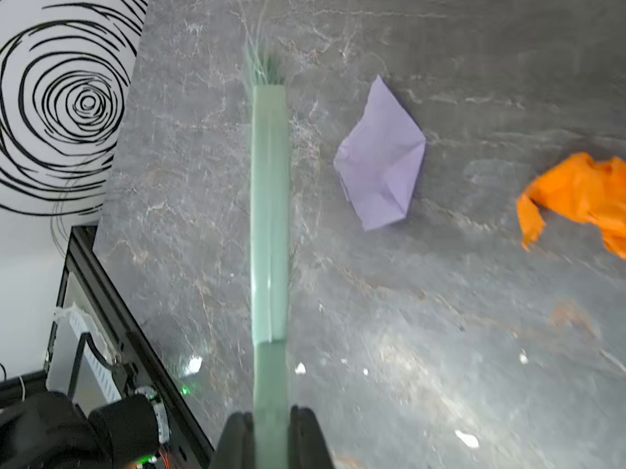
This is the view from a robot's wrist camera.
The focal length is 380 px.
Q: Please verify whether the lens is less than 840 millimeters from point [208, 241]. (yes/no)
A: yes
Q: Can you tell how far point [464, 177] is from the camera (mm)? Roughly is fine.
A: 223
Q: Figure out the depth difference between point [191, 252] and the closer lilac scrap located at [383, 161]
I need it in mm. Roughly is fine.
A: 128
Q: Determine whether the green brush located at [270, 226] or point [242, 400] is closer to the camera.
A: green brush located at [270, 226]
